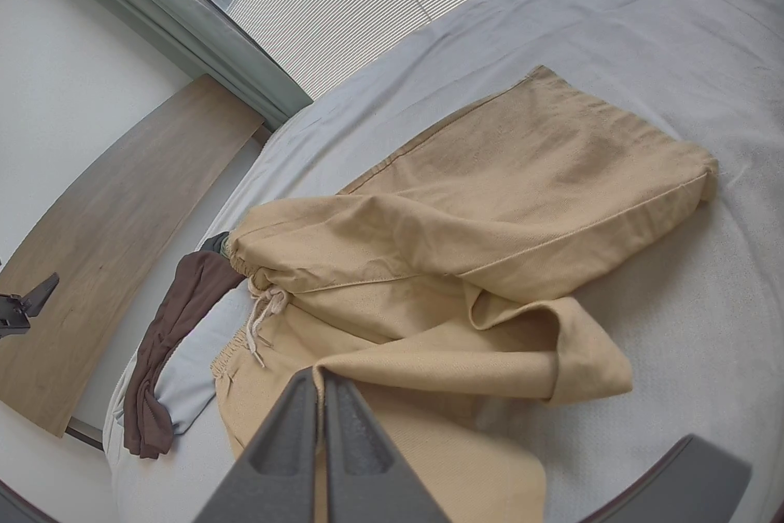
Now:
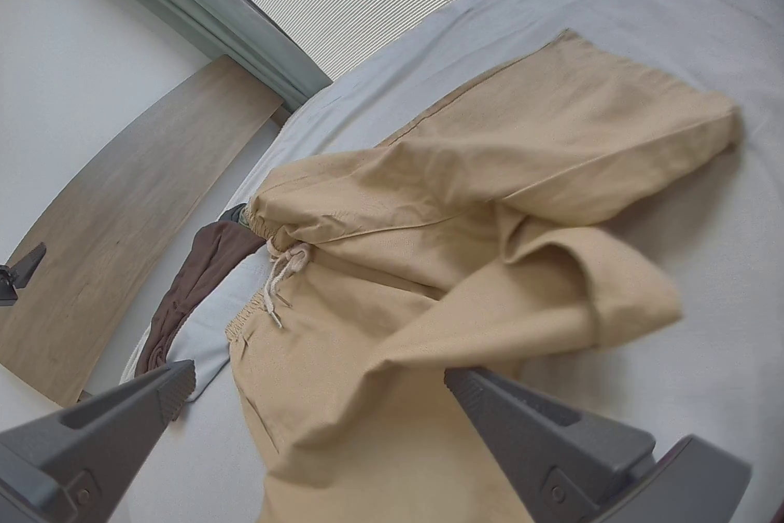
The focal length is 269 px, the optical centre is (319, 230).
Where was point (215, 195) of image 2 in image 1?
[197, 217]
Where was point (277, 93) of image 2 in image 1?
[258, 112]
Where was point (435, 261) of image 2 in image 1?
[403, 317]
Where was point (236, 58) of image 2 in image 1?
[217, 78]
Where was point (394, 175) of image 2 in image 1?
[366, 228]
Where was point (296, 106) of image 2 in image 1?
[276, 125]
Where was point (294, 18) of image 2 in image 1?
[274, 39]
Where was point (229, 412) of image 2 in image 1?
[217, 447]
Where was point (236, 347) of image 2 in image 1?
[222, 383]
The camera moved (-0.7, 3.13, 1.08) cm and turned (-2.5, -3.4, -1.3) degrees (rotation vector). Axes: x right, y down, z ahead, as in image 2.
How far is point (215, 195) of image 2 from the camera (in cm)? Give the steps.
Match in image 1: (197, 217)
Lens distortion: small
With the camera's turn undone = (197, 217) rotated by (2.5, 3.4, 1.3) degrees = (216, 203)
Disparity in y = 203 - 195 = 8 px, too small to triangulate
Depth ≈ 98.4 cm
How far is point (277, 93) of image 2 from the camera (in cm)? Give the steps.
Match in image 1: (258, 112)
Lens distortion: too large to triangulate
Depth ≈ 124.1 cm
